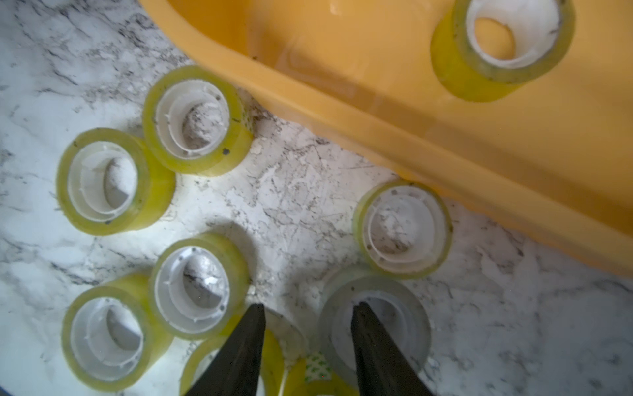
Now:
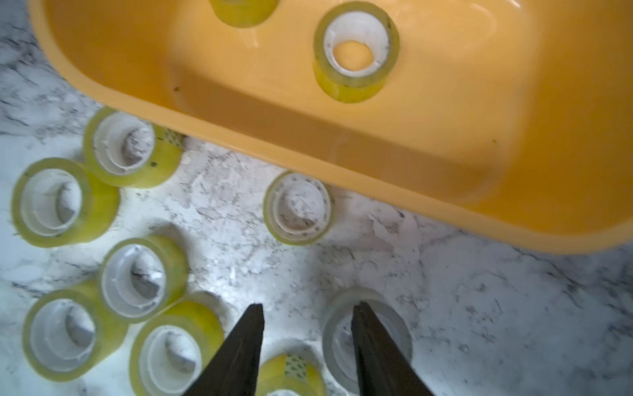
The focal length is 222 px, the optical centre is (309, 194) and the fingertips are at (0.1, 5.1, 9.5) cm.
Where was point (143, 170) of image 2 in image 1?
[213, 157]
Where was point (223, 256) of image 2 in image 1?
[290, 270]
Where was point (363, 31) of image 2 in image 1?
[516, 5]
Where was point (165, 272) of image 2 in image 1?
[228, 285]
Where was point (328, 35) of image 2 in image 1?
[472, 6]
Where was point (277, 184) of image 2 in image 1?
[375, 198]
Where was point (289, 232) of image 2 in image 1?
[382, 257]
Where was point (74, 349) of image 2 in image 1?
[116, 353]
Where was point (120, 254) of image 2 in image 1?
[176, 255]
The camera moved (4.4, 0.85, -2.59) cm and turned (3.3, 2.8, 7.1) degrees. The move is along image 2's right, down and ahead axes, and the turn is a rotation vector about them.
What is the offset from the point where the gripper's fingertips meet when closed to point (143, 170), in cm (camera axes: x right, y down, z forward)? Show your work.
Same point in image 1: (213, 157)
Lens distortion: small
With the camera's turn undone = (213, 157) rotated by (-3.3, -2.8, -7.1) degrees = (197, 182)
Disparity in x = 197 - 143 = 54 px
Pixels from centre = 197 - 309 = -112 px
Depth = (focal length · move right - pixels from centre · move ahead) / disparity = (222 · 4.4 - (-112) · (-2.59)) / 54 = (976.8 - 290.08) / 54 = 686.72 / 54 = 12.7 cm
Right of the camera = (x - centre x) · depth / focal length = (143 - 309) · 12.7 / 222 = -9.5 cm
Down from the camera = (y - centre y) · depth / focal length = (170 - 194) · 12.7 / 222 = -1.4 cm
From the fingertips = (right, down, depth) - fingertips = (-9.5, -1.4, 12.7) - (0.1, 5.1, 9.5) = (-9.6, -6.5, 3.2) cm
Is that point where the fingertips would close? no
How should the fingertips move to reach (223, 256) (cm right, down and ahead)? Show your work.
Same point in image 1: (290, 270)
Lens distortion: small
With the camera's turn undone = (290, 270) rotated by (-3.3, -2.8, -7.1) degrees = (289, 287)
Disparity in x = 289 - 223 = 66 px
Pixels from centre = 289 - 309 = -20 px
Depth = (focal length · move right - pixels from centre · move ahead) / disparity = (222 · 4.4 - (-20) · (-2.59)) / 66 = (976.8 - 51.8) / 66 = 925 / 66 = 14.0 cm
Right of the camera ≈ -5.5 cm
Down from the camera ≈ 3.7 cm
From the fingertips = (right, down, depth) - fingertips = (-5.5, 3.7, 14.0) - (0.1, 5.1, 9.5) = (-5.6, -1.4, 4.5) cm
Is that point where the fingertips would close? no
